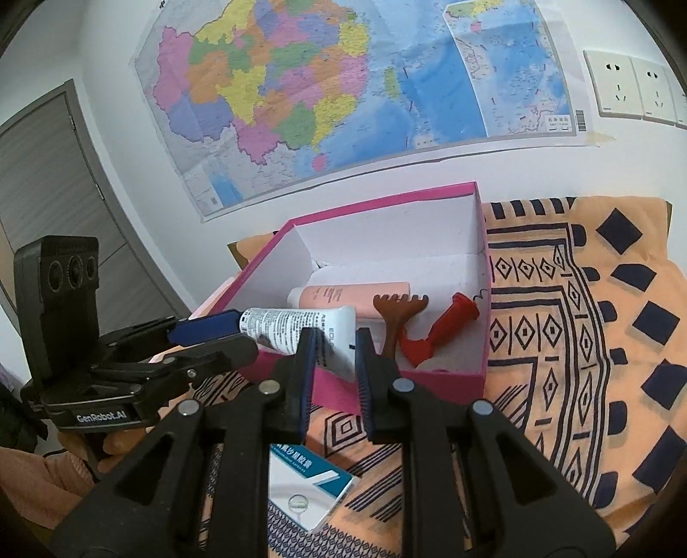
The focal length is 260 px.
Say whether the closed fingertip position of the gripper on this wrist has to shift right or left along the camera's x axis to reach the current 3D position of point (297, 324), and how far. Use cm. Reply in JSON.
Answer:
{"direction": "left", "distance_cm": 2.0}

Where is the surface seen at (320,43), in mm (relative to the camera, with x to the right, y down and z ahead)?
(-19, -334, 284)

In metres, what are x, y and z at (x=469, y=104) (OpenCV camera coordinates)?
(0.174, -0.210, 0.254)

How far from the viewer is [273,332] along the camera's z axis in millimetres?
150

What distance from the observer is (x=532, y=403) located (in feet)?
0.49

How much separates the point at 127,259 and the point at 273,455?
1.41 m

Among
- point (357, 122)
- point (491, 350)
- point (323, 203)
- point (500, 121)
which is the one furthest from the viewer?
point (323, 203)

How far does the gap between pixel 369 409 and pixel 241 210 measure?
2.091ft

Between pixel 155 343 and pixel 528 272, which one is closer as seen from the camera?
pixel 155 343

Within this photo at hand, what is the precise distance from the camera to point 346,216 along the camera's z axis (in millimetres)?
378

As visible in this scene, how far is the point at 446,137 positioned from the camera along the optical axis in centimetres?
30.1

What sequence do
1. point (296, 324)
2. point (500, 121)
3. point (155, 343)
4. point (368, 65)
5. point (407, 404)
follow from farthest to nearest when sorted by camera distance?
point (368, 65), point (500, 121), point (155, 343), point (296, 324), point (407, 404)

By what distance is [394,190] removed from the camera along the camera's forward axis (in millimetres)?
398

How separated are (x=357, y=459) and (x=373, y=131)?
1.337 feet

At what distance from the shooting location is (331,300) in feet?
1.13

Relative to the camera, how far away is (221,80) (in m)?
0.40

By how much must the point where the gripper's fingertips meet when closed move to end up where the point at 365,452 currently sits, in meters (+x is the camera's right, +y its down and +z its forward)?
(0.028, 0.127, 0.064)

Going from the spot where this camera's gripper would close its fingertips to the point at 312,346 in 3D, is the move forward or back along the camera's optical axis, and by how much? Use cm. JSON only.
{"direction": "back", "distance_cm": 2.5}

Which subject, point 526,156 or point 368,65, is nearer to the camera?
point 526,156

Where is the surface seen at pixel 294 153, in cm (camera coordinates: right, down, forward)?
(-6.9, -20.9, 44.3)

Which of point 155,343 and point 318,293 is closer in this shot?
point 155,343

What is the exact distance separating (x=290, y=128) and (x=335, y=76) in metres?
0.13

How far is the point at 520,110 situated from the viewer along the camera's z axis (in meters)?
0.22

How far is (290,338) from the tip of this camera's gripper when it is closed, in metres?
0.03

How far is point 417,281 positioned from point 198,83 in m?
0.61

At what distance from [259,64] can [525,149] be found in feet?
1.44

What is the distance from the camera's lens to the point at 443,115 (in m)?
0.28
